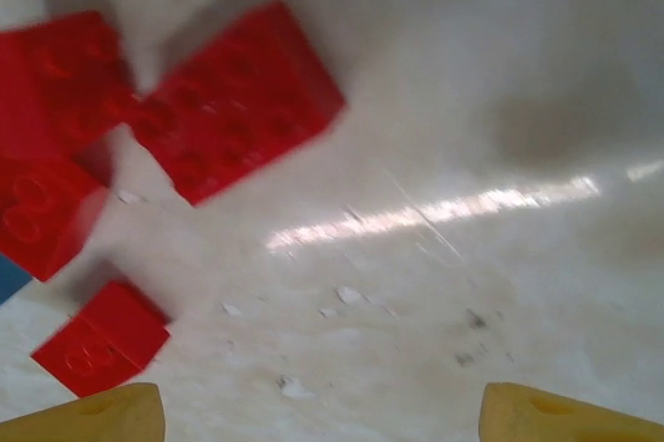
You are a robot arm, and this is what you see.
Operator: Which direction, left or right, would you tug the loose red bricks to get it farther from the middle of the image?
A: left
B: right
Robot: A
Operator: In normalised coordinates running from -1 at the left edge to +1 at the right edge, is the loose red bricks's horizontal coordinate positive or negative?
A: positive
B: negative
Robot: B
